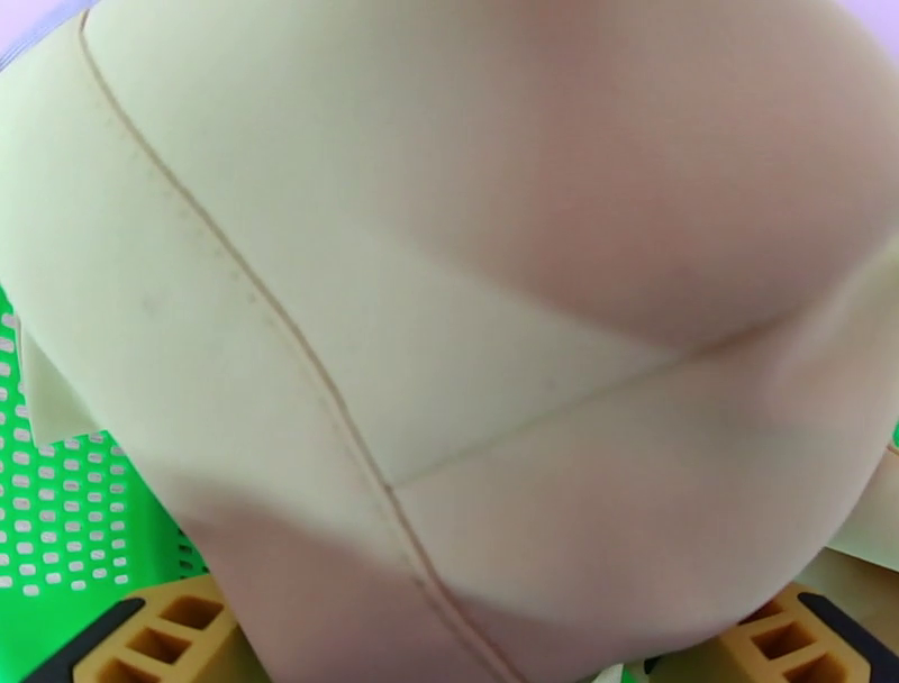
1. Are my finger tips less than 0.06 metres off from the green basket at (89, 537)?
no
